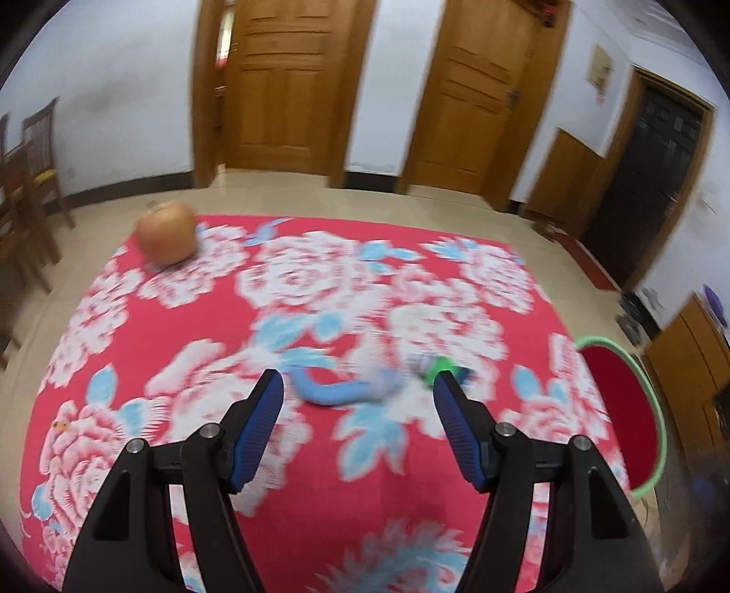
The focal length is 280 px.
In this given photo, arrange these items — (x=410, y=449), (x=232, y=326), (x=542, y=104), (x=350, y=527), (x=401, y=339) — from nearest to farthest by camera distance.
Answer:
(x=350, y=527) → (x=410, y=449) → (x=232, y=326) → (x=401, y=339) → (x=542, y=104)

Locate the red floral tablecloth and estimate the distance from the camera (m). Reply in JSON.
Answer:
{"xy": [228, 319], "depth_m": 0.210}

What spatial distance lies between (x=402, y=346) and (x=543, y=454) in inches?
6.40

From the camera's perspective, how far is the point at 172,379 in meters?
0.162

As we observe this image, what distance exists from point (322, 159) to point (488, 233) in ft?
3.967

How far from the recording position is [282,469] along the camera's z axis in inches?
5.53

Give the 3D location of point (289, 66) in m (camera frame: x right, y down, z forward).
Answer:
(-0.450, -1.464, 1.240)

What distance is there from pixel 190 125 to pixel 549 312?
6.040 ft

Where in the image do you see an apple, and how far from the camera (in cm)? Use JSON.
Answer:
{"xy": [167, 237], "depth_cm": 20.9}

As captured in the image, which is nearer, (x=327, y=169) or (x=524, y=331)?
(x=524, y=331)

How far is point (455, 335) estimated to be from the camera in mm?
241

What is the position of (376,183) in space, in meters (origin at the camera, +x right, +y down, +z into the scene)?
(0.096, -0.776, 1.719)

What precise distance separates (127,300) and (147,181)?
5.979ft

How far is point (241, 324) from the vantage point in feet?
0.689

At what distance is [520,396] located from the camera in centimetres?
20.4

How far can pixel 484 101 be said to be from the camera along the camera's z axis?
1533 mm

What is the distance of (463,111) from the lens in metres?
1.592

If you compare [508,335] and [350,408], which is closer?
[350,408]

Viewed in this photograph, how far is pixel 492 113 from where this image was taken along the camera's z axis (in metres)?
1.611
